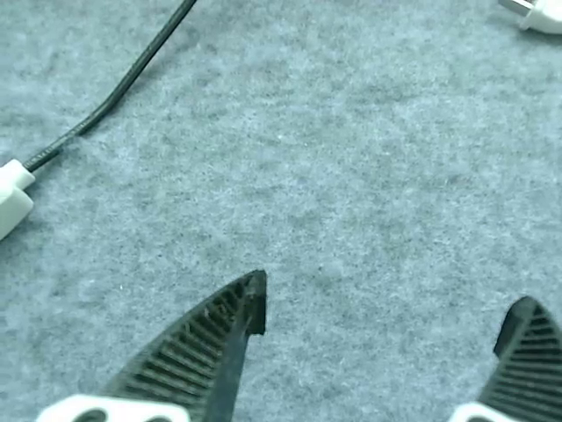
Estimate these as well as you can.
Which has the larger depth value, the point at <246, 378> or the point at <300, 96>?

the point at <300, 96>

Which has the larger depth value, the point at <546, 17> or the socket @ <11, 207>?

the point at <546, 17>

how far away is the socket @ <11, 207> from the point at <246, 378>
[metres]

0.114 m

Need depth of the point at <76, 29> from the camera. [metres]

0.184 m

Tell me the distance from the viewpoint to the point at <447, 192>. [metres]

0.165 m

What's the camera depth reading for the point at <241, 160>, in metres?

0.167 m

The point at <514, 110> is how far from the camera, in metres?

0.176 m

